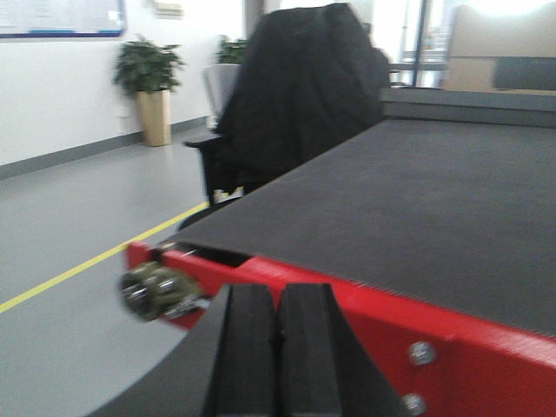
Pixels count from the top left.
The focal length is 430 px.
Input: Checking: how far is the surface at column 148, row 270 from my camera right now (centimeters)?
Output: 45.6 cm
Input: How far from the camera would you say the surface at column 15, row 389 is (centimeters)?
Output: 161.9 cm
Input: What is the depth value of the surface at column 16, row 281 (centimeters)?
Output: 235.3 cm
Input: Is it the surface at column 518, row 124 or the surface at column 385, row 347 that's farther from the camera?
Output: the surface at column 518, row 124
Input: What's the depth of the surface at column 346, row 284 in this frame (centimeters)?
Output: 40.7 cm
